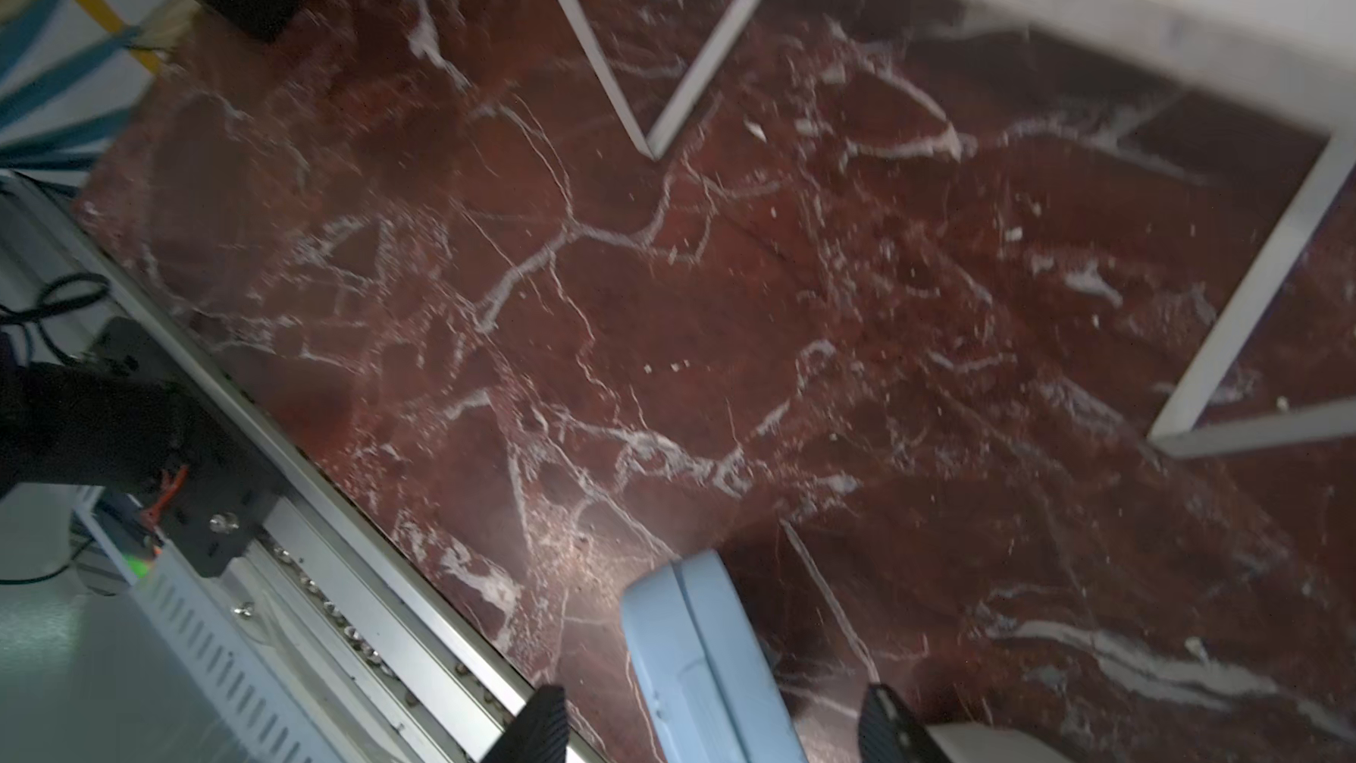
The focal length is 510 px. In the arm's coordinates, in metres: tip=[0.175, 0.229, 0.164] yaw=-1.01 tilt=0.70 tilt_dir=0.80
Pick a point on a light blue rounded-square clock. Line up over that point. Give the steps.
Light blue rounded-square clock: pixel (719, 713)
Spot straight below the gripper: (756, 640)
Error right in the picture ≈ -0.011 m
Error up in the picture ≈ -0.019 m
Picture right, in the arm's axes = (cos(yaw), sin(yaw)) = (cos(-1.01), sin(-1.01)) = (0.532, -0.847)
Picture up, in the arm's axes = (-sin(yaw), cos(yaw)) = (0.847, 0.532)
Move = error right × picture right + error up × picture up = -0.011 × (0.532, -0.847) + (-0.019) × (0.847, 0.532) = (-0.022, -0.001) m
Target = tip + move = (0.175, 0.229) + (-0.022, -0.001) = (0.153, 0.228) m
Distance to move = √((-0.022)² + (-0.001)²) = 0.022 m
Lined up before the move (within 0.02 m)? 0.022 ≥ 0.02, so no
